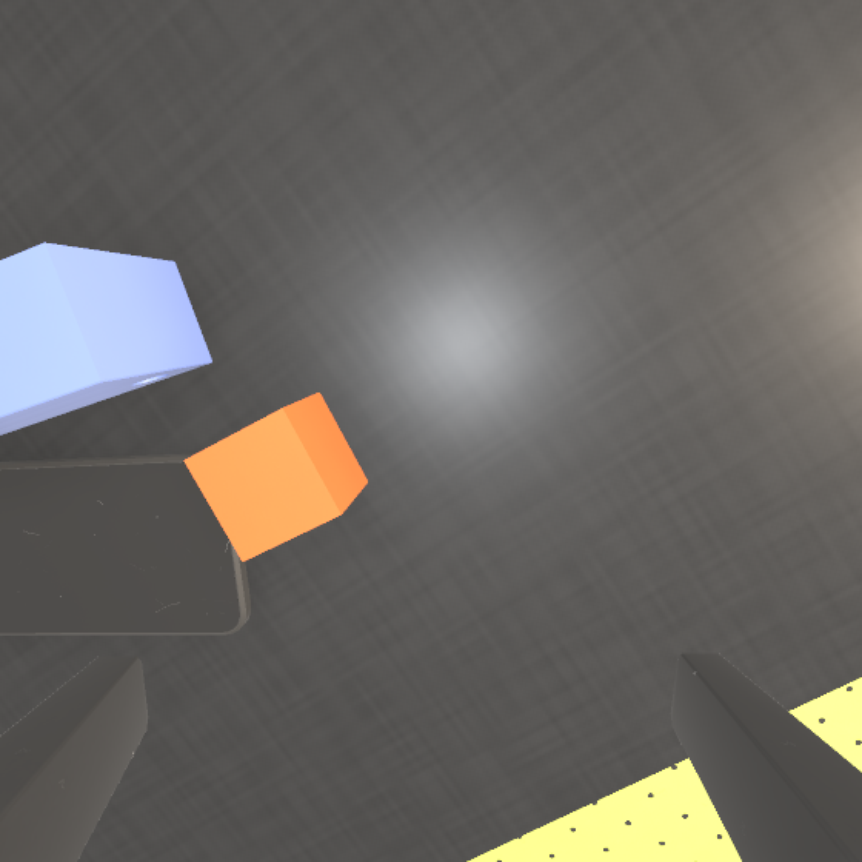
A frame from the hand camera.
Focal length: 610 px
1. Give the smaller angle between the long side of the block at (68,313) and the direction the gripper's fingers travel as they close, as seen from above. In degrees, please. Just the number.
19
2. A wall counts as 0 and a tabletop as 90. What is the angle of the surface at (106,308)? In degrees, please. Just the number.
0
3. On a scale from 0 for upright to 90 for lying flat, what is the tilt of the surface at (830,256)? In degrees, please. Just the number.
90
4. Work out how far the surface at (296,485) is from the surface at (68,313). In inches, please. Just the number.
3.2
